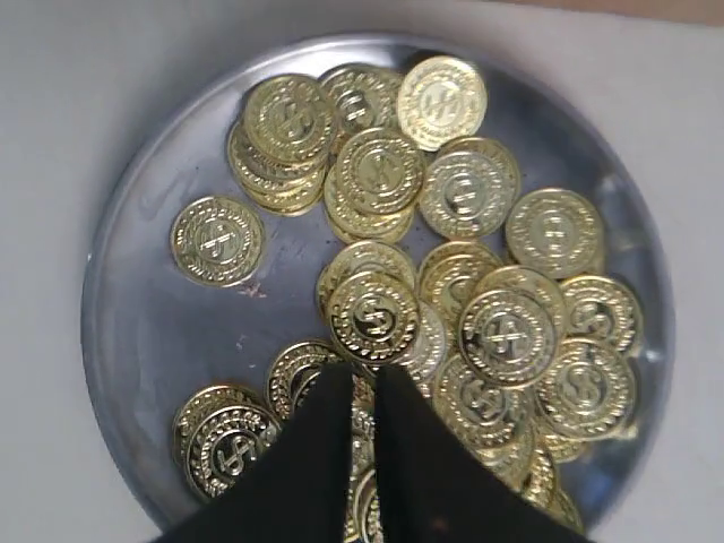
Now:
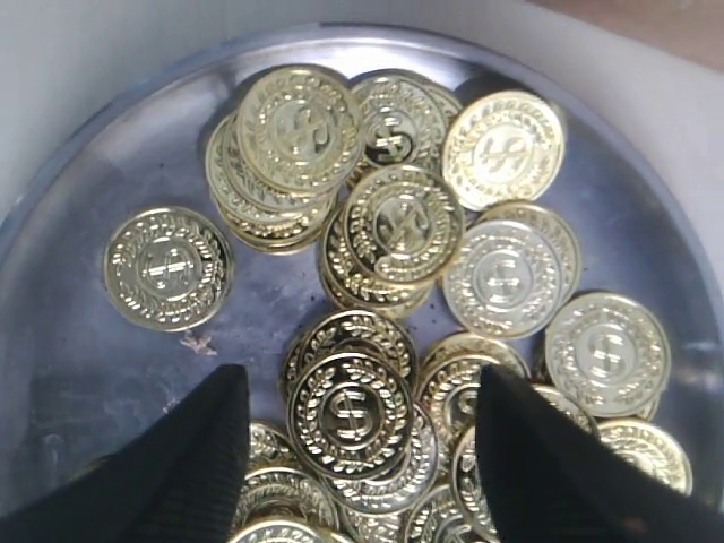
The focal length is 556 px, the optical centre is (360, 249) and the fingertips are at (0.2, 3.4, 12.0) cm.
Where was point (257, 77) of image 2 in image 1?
[251, 90]
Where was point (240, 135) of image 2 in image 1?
[249, 132]
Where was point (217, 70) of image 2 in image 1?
[222, 91]
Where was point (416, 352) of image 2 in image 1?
[413, 263]
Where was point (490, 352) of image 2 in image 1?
[468, 251]
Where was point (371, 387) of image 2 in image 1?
[384, 293]
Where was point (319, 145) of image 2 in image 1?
[306, 127]
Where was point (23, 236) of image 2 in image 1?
[111, 239]
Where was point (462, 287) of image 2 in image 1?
[435, 208]
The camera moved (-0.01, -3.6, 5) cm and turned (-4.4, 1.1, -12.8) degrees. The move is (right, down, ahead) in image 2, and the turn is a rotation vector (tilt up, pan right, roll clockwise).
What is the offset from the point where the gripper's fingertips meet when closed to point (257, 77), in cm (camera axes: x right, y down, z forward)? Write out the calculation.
Match in image 1: (251, 90)
Lens distortion: small
Without the rotation = (251, 90) rotated by (4.4, -1.1, 12.8) degrees = (281, 20)
Disparity in y = 20 - 77 = -57 px
Pixels from centre = 20 - 249 = -229 px
Depth = (focal length * move down - pixels from centre * move ahead) / disparity = (556 * (-3.6) - (-229) * 5) / (-57) = (-2001.6 - (-1145)) / (-57) = -856.6 / (-57) = 15.0 cm
Right of the camera = (x - centre x) * depth / focal length = (257 - 360) * 15.0 / 556 = -2.8 cm
Down from the camera = (y - centre y) * depth / focal length = (77 - 249) * 15.0 / 556 = -4.6 cm
From the fingertips = (right, down, depth) - fingertips = (-2.8, -4.6, 15.0) - (0.2, 3.4, 12.0) = (-3.0, -8.0, 3.0) cm
Between the fingers? no
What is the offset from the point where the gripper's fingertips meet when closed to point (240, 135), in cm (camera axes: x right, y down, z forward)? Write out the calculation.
Match in image 1: (249, 132)
Lens distortion: small
Without the rotation = (249, 132) rotated by (4.4, -1.1, 12.8) degrees = (270, 63)
Disparity in y = 63 - 135 = -72 px
Pixels from centre = 63 - 249 = -186 px
Depth = (focal length * move down - pixels from centre * move ahead) / disparity = (556 * (-3.6) - (-186) * 5) / (-72) = (-2001.6 - (-930)) / (-72) = -1071.6 / (-72) = 14.9 cm
Right of the camera = (x - centre x) * depth / focal length = (240 - 360) * 14.9 / 556 = -3.2 cm
Down from the camera = (y - centre y) * depth / focal length = (135 - 249) * 14.9 / 556 = -3.1 cm
From the fingertips = (right, down, depth) - fingertips = (-3.2, -3.1, 14.9) - (0.2, 3.4, 12.0) = (-3.4, -6.5, 2.9) cm
Between the fingers? no
